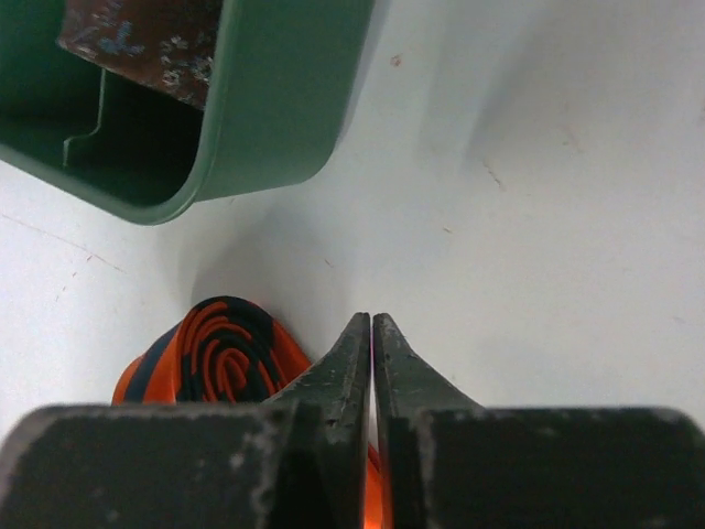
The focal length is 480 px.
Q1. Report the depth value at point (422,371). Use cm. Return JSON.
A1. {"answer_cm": 9.6}

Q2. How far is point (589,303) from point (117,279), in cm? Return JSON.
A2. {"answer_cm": 24.6}

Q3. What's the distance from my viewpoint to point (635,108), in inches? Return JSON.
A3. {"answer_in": 5.8}

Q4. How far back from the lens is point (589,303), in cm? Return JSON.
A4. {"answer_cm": 16.4}

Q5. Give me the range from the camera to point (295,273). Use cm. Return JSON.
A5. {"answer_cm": 21.9}

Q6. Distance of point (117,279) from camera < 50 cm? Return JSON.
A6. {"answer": true}

